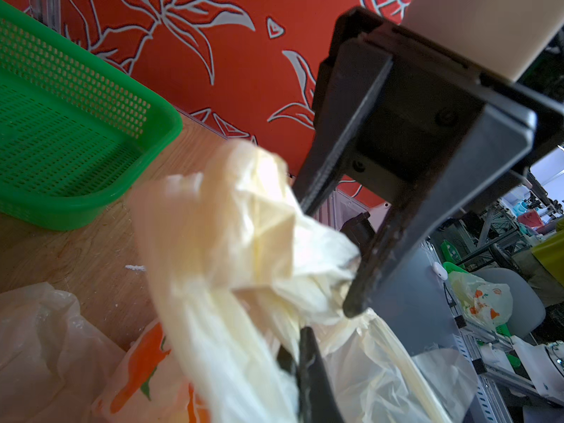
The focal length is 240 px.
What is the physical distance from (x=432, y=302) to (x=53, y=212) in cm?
82.1

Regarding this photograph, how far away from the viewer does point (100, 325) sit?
0.941ft

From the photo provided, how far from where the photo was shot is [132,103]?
419mm

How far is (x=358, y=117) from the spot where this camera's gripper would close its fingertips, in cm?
8.8

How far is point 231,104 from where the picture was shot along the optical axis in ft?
2.114

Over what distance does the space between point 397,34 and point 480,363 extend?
810 millimetres

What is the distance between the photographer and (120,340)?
0.940 ft

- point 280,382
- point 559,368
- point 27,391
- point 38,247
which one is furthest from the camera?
point 559,368

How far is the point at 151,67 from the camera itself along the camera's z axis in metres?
0.611

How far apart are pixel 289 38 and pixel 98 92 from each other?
1.278ft

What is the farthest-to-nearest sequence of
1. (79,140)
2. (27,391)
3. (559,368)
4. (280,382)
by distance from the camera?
(559,368), (79,140), (27,391), (280,382)

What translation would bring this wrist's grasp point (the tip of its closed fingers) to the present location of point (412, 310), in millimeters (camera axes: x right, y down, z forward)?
(332, 190, 500)

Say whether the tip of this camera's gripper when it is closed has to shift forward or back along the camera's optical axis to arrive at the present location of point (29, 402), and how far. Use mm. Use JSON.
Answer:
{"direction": "forward", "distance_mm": 137}

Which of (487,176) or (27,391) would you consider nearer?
(487,176)

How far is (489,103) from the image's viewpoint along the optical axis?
83mm

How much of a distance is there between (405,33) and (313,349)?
12.6 centimetres

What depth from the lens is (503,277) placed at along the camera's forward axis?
998 millimetres

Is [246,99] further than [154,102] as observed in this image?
Yes

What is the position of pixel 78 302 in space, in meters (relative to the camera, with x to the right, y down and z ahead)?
(-0.210, 0.088, 0.266)

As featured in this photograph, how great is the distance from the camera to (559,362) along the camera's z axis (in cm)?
63.3

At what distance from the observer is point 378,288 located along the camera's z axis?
9.5 cm

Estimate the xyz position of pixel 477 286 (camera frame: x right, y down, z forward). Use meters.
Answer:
(0.833, 0.297, 0.959)

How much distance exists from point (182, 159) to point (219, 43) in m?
0.281

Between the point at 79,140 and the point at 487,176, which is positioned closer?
the point at 487,176

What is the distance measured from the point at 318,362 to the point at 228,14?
64.6 cm

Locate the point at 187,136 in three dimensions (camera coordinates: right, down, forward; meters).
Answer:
(-0.211, -0.159, 0.550)

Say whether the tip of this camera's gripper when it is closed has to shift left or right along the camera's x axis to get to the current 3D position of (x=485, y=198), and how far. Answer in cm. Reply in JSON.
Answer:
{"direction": "right", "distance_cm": 9.0}
